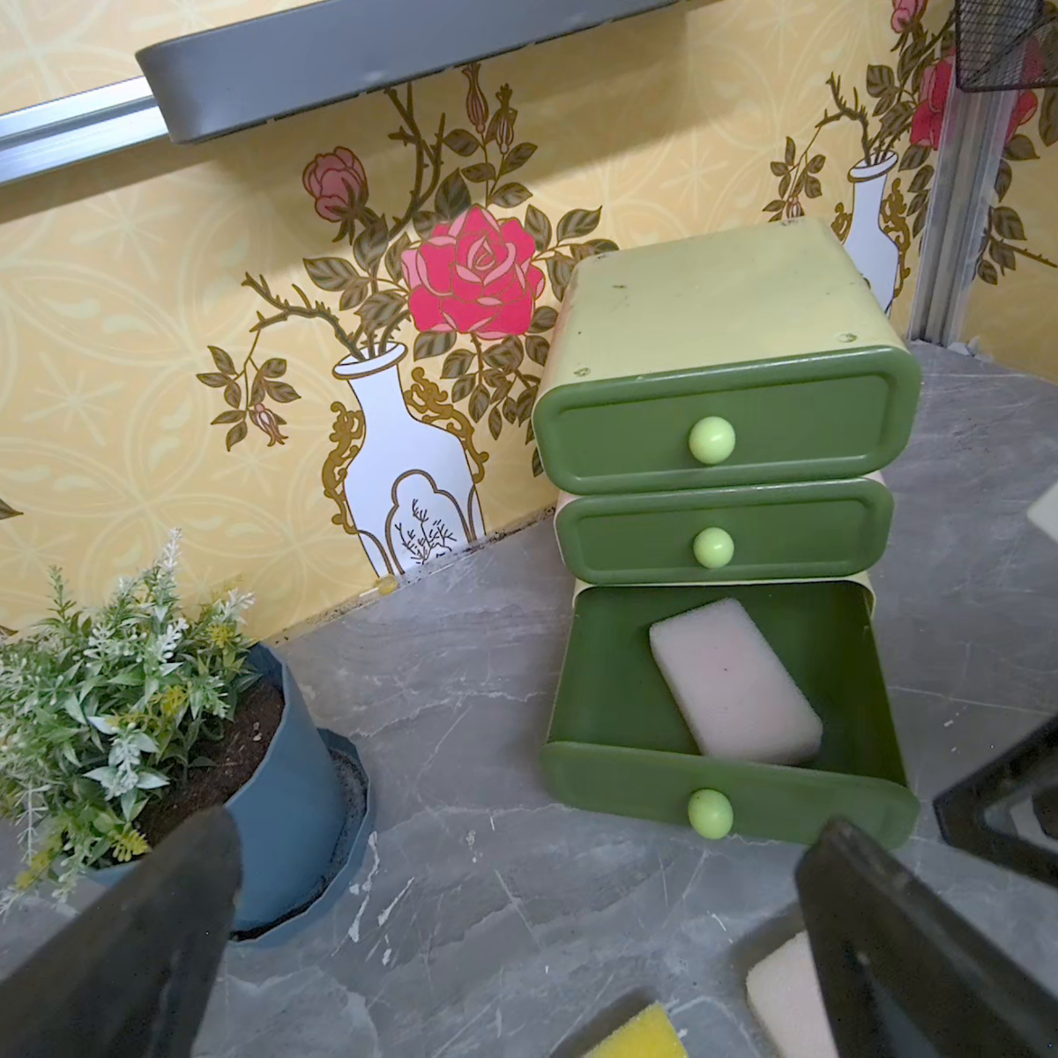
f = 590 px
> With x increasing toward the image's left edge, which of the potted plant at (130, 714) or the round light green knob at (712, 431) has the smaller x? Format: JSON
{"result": "the round light green knob"}
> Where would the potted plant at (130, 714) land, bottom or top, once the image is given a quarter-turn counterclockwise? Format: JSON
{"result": "bottom"}
